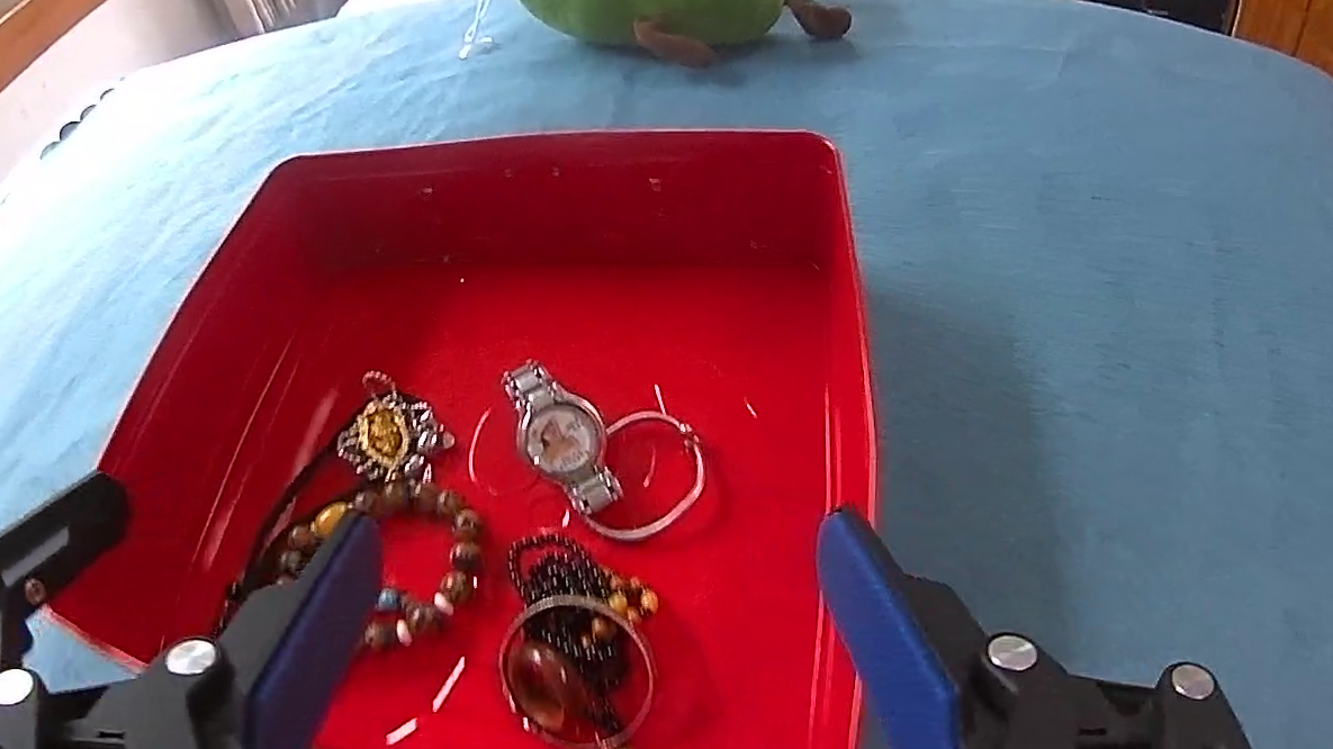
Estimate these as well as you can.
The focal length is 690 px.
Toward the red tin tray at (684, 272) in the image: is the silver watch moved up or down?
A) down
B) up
B)
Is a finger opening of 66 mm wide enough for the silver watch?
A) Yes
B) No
A)
